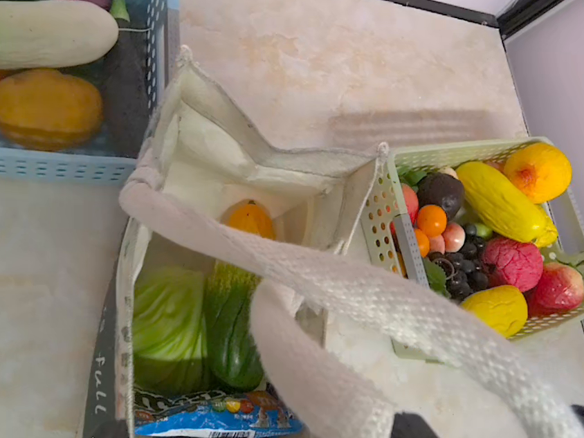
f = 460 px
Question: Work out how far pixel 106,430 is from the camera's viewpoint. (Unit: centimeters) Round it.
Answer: 9 cm

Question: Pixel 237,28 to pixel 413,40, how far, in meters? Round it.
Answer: 0.28 m

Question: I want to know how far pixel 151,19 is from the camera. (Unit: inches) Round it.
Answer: 17 in

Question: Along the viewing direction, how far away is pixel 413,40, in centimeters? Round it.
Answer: 68 cm

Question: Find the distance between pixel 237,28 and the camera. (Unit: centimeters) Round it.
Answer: 54 cm

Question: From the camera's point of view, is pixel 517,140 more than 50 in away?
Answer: No

